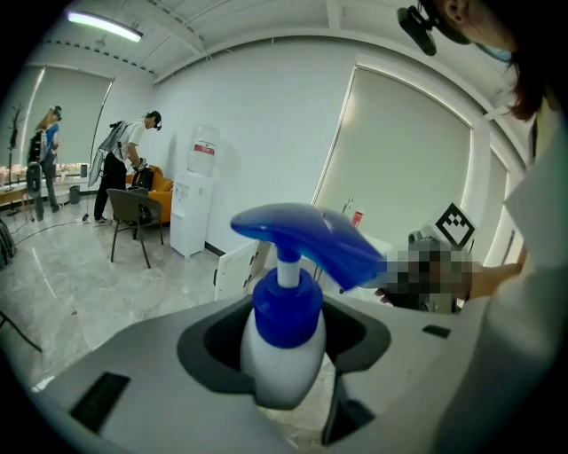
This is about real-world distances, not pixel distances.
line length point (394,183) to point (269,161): 118.2 centimetres.
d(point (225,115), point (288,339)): 185.4 centimetres.
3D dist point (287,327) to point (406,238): 153.5 centimetres.
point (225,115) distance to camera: 117.6 centimetres.
